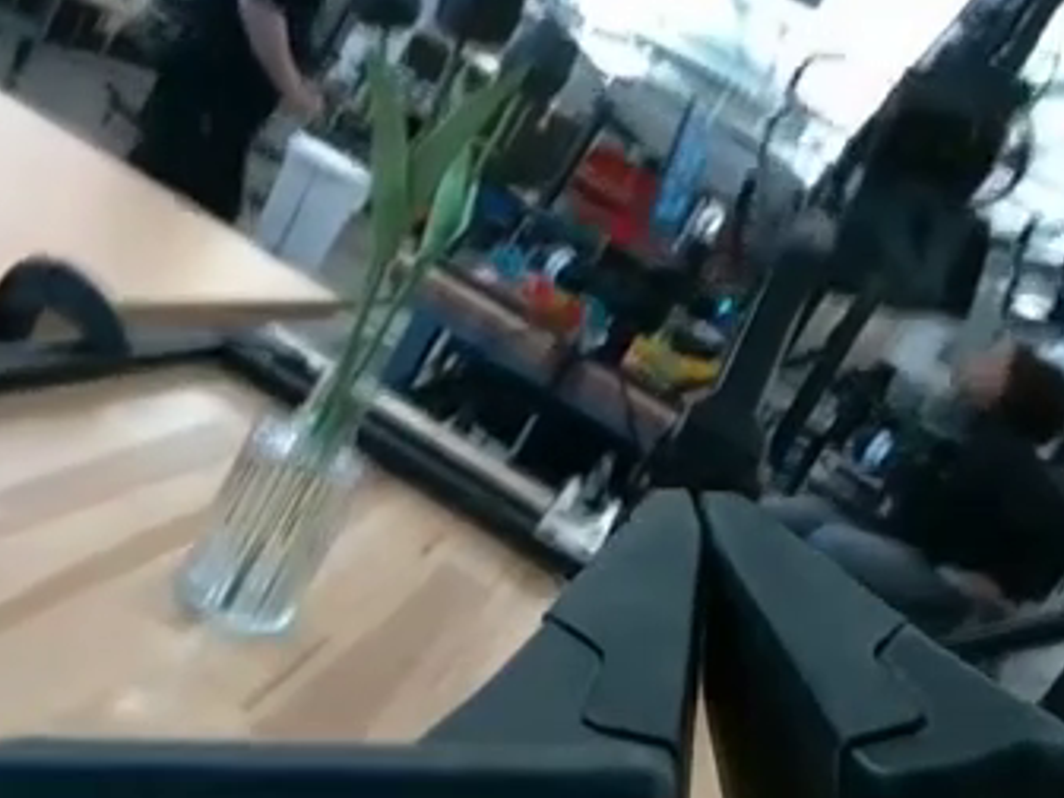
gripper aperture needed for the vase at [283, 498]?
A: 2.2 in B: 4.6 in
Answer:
A
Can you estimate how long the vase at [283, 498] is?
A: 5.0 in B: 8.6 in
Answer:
A
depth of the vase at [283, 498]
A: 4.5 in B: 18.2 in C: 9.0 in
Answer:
B
